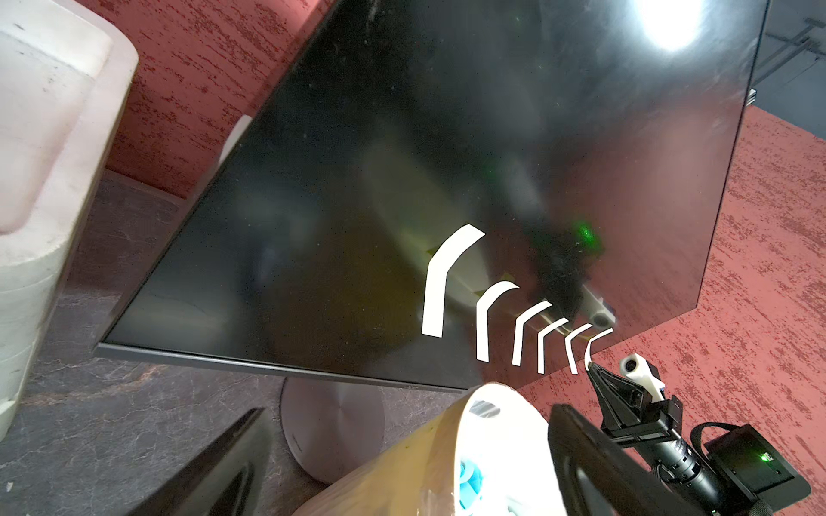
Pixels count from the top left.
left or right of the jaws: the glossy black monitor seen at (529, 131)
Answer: right
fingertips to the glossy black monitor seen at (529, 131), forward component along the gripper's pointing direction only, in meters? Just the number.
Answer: 0.081
